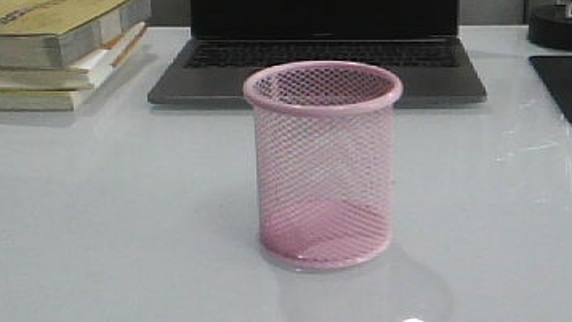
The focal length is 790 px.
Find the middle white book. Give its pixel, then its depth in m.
(88, 71), 0.706 m
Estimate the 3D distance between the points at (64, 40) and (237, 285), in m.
0.352
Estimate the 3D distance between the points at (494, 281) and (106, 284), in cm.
21.7
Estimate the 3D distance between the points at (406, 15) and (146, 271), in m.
0.517
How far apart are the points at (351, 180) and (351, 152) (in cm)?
1.6
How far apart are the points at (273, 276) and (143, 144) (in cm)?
23.2
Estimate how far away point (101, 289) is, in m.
0.438
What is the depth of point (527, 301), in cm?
42.2
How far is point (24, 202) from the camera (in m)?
0.537
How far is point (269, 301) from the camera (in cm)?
42.7
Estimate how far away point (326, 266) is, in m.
0.447
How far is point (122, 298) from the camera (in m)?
0.429
